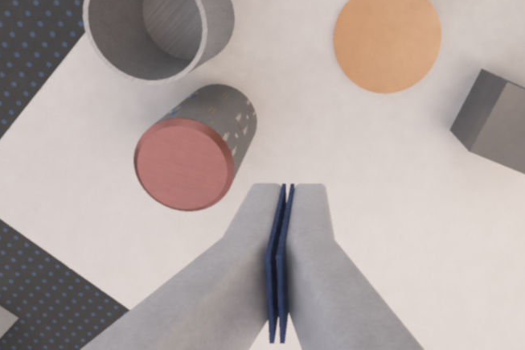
- Is the tool tip left of the coaster @ column 387, row 37? Yes or no?
= Yes
- what's the in-plane offset to the mug @ column 158, row 18 from the tool tip's line
Report lengths in mm.
= left 131, up 30
- Is the can @ column 196, row 148 positioned to the left or right of the gripper in this frame?
= left
- find the forward offset of the block @ column 510, row 123 from the fingertips along the tool axis
Report lengths in mm. Leave out the unit.
= 240
- Checking alignment with the block @ column 510, row 123: does the arm go left or right?
= right
